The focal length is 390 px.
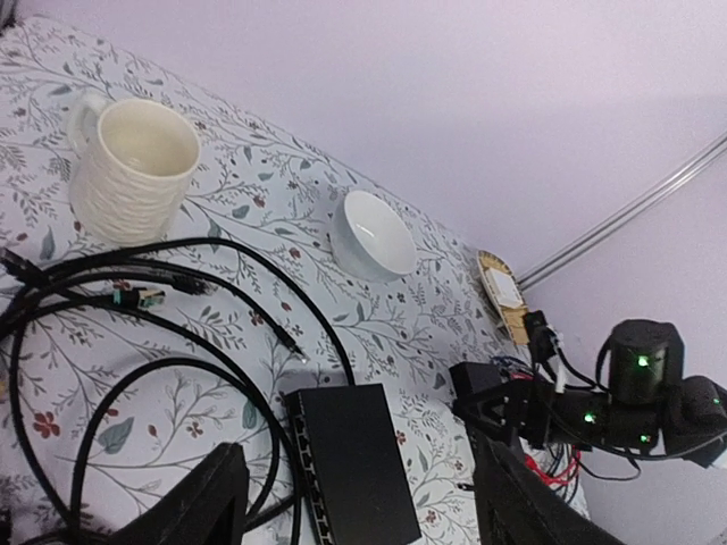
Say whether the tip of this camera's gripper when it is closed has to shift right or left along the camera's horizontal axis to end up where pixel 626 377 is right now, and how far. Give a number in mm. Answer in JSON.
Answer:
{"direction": "right", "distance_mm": 229}

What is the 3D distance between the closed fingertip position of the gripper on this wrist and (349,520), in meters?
0.221

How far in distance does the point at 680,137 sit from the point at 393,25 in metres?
0.688

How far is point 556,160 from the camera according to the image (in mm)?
661

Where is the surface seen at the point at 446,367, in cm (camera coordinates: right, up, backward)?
(12.0, -13.8, -51.5)

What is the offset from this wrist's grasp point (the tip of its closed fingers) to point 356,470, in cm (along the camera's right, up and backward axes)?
(-0.4, -11.6, -19.6)

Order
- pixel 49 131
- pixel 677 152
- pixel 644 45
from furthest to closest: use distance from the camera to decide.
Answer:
pixel 677 152 > pixel 644 45 > pixel 49 131

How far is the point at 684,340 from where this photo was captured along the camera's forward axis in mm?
617

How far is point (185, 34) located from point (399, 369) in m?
0.504

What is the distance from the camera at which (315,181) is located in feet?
1.768

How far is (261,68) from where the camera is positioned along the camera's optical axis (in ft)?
1.531

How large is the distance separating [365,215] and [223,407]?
0.979ft

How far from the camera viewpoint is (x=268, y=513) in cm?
24.6

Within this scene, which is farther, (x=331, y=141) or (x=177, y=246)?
(x=331, y=141)

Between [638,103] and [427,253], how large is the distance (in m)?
0.506

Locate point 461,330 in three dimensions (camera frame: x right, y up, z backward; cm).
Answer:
(16.2, -10.2, -59.9)

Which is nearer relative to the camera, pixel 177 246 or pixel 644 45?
pixel 177 246

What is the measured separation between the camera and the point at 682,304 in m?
0.642

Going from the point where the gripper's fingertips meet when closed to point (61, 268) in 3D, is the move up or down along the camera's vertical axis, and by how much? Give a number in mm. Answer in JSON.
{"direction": "up", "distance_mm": 51}

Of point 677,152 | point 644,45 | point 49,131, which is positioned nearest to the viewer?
point 49,131

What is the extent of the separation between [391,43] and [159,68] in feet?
1.038

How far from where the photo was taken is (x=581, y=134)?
0.611 metres

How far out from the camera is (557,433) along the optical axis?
1.042ft

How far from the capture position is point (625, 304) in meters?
0.750

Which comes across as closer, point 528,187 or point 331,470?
point 331,470

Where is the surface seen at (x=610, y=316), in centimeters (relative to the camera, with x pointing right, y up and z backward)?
(58.5, -11.5, -77.2)

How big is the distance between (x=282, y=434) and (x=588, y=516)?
70.9 cm
